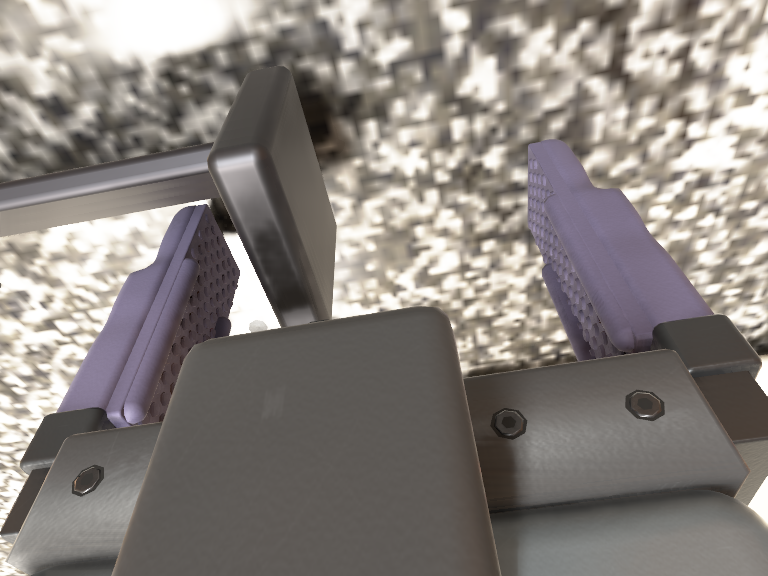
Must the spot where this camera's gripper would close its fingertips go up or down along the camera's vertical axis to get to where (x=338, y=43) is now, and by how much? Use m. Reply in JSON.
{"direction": "up", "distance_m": 0.041}

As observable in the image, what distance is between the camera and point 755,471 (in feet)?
0.25

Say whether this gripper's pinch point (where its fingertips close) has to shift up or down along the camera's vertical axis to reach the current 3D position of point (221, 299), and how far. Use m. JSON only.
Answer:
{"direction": "down", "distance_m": 0.027}

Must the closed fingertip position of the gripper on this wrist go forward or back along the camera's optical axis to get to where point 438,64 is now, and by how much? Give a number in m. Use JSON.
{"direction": "back", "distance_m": 0.019}

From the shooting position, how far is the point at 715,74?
143mm

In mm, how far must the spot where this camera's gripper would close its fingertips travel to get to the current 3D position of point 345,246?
25

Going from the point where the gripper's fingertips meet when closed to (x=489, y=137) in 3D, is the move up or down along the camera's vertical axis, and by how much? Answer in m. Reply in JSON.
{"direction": "up", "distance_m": 0.022}

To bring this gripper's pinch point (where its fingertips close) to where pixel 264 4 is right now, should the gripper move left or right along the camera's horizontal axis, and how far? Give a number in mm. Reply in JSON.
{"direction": "left", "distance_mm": 26}

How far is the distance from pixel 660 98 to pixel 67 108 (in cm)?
16.9

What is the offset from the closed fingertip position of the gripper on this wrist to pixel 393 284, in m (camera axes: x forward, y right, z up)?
(0.034, 0.007, -0.022)

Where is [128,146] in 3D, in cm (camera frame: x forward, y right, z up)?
(15.0, -7.6, 4.2)

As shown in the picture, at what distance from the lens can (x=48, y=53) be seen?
0.434 ft

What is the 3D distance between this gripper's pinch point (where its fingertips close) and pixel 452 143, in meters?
0.03

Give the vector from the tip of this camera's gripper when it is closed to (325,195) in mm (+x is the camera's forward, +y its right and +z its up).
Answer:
(-17, -12, 2)

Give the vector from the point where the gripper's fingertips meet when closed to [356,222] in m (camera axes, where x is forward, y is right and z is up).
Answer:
(0.015, -0.006, -0.001)

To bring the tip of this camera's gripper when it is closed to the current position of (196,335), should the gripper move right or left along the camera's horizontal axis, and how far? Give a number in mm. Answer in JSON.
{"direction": "left", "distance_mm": 45}

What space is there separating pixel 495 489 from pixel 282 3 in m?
0.12

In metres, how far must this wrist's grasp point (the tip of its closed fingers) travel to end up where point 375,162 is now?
0.02

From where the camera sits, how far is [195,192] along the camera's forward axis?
0.13 metres

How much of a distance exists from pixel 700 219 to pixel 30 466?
0.660 ft
